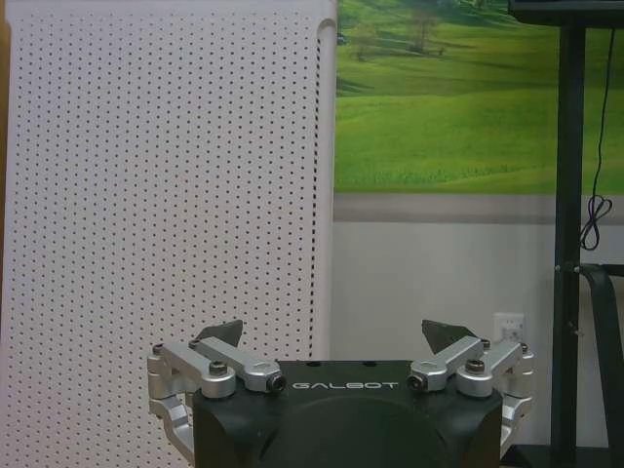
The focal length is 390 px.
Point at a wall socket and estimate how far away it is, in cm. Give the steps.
Pixel: (508, 324)
Edges: (494, 327), (525, 327)
Apparent size = 525 − 494 = 31 px
Actual size ≈ 8.4 cm
Depth = focal length × actual size ÷ apparent size = 390 × 8.4 ÷ 31 = 105.7 cm
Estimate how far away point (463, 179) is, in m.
1.108
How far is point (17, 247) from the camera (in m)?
0.637
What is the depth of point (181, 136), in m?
0.622
